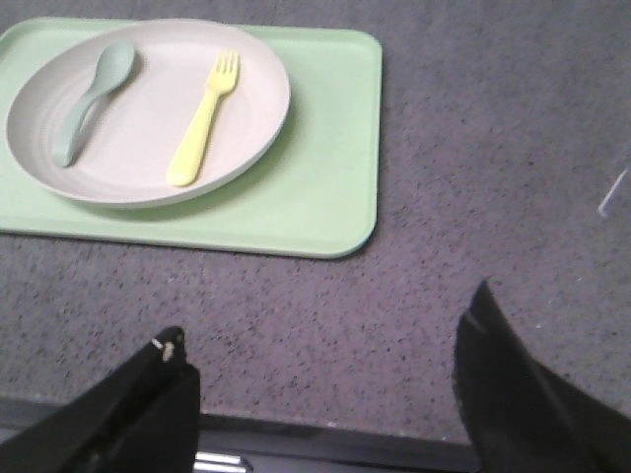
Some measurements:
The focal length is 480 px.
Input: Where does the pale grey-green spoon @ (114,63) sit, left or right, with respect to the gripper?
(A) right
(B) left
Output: B
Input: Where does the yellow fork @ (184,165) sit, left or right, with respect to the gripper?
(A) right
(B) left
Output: B
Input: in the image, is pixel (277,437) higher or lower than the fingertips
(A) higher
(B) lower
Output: B
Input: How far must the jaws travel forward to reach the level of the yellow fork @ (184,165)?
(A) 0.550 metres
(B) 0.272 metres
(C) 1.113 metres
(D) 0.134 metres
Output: B
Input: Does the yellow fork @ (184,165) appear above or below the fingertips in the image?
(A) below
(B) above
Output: B
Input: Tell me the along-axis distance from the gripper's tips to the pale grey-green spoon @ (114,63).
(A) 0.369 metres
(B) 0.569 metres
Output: A
